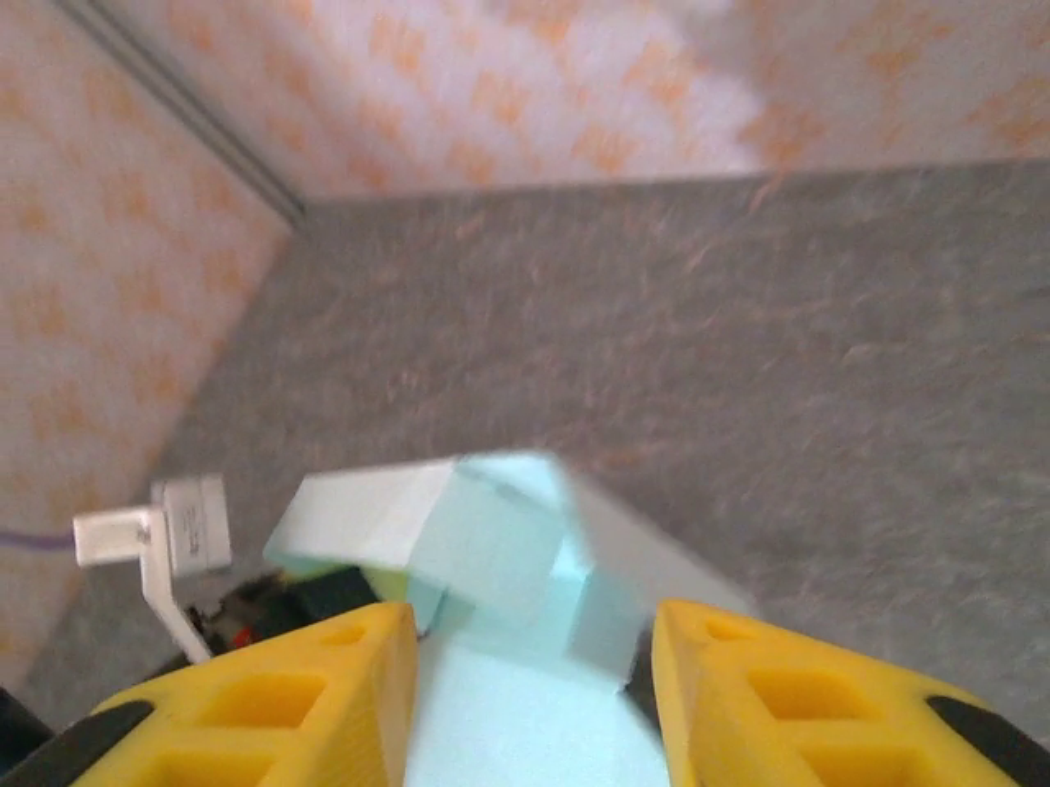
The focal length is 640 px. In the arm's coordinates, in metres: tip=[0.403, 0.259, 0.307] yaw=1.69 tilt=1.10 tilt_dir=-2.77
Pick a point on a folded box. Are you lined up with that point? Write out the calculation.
Folded box: at (493, 550)
Going straight down, the gripper lands at: (791, 754)
Gap right in the image ≈ -0.059 m
Gap up in the image ≈ 0.049 m
Image right, in the arm's axes = (cos(yaw), sin(yaw)) = (cos(1.69), sin(1.69)) = (-0.119, 0.993)
Image up, in the arm's axes = (-sin(yaw), cos(yaw)) = (-0.993, -0.119)
Move = gap right × image right + gap up × image up = -0.059 × (-0.119, 0.993) + 0.049 × (-0.993, -0.119) = (-0.042, -0.064) m
Goal = tip + move = (0.403, 0.259) + (-0.042, -0.064) = (0.361, 0.195) m
Distance to move = √((-0.042)² + (-0.064)²) = 0.077 m
Lined up (within 0.02 m)? 0.077 ≥ 0.02, so no
